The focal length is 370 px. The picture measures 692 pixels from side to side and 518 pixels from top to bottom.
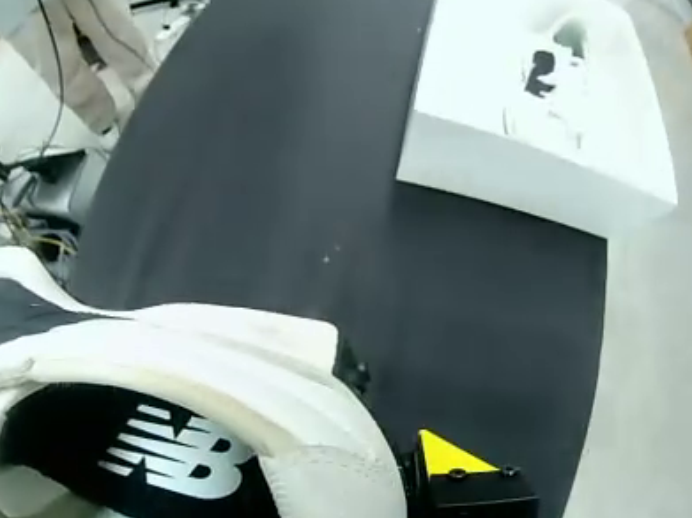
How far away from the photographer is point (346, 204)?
1.409 ft

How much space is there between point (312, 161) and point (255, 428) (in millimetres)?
408

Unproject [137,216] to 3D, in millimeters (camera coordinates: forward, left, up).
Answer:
(428, 269, 60)

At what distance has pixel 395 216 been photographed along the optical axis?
42.6 centimetres

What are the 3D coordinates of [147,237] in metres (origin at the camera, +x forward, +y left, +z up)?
(0.420, 0.246, 0.032)

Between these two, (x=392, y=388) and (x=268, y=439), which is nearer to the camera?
(x=268, y=439)

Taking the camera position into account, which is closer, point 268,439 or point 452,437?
point 268,439

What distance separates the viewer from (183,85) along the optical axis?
0.481 meters

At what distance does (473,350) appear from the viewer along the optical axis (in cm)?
39.0

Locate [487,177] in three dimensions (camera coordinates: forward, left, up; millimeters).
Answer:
(377, -149, 90)

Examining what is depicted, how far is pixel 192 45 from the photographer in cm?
50.5

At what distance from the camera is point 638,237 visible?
417 mm

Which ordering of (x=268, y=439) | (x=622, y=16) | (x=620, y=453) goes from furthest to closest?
(x=622, y=16) → (x=620, y=453) → (x=268, y=439)

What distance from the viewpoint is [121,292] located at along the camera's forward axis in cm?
40.4

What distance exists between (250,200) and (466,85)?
26.7 cm

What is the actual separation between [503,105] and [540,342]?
0.892ft

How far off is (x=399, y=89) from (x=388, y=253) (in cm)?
23.6

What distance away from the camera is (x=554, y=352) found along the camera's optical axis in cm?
39.0

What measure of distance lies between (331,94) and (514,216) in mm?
285

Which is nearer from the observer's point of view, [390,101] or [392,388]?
[392,388]

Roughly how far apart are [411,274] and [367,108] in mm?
227

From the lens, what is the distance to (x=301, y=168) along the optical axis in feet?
1.446

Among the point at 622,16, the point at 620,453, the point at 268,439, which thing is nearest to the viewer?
the point at 268,439
